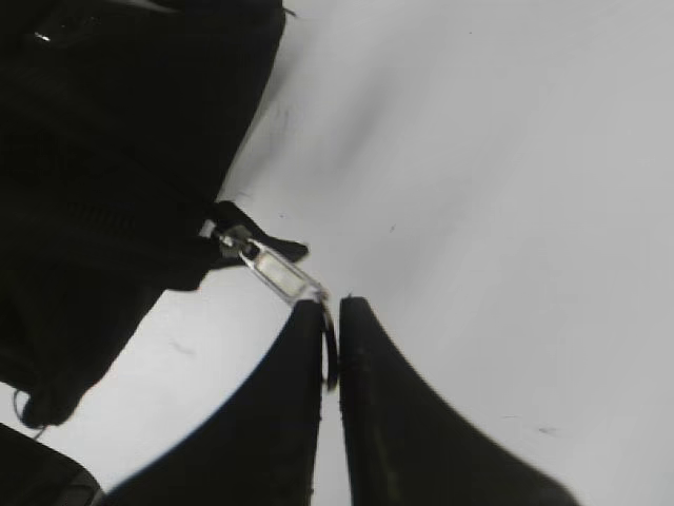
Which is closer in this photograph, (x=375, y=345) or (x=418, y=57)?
(x=375, y=345)

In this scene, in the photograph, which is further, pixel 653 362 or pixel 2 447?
pixel 653 362

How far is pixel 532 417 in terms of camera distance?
0.342 metres

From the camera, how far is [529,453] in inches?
13.55

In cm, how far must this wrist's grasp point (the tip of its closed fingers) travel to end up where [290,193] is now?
19.5

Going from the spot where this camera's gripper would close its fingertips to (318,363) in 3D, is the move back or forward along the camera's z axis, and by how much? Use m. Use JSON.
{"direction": "back", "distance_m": 0.023}

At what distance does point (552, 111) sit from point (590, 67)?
0.035 meters

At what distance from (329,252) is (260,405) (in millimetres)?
238

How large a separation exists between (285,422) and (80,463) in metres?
0.297

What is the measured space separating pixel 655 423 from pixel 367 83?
0.298 metres

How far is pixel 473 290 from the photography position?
32.8cm

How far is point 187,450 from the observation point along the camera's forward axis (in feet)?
0.213

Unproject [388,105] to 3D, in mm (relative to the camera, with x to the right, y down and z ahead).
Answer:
(29, -76, 309)

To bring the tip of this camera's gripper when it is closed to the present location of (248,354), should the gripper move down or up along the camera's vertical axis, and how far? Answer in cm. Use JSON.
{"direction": "down", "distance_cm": 4.8}

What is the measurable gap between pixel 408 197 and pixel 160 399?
191 millimetres

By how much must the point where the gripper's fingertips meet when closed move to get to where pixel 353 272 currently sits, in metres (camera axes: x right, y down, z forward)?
(0.010, -0.002, 0.196)

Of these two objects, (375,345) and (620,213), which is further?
(620,213)

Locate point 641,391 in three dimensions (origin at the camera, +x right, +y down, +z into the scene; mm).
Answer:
(203, 106, 349)

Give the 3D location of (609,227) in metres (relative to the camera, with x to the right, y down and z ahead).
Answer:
(0.173, -0.004, 0.334)

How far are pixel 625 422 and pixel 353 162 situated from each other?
0.830ft

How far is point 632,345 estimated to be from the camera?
34.5 centimetres

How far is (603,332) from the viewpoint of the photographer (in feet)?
1.121

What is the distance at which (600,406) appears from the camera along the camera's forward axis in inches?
13.66

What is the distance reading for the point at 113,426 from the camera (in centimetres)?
30.8

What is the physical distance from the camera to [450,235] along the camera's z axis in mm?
322

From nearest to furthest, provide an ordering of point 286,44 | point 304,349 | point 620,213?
point 304,349
point 286,44
point 620,213

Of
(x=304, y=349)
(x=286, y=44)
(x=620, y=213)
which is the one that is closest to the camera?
(x=304, y=349)
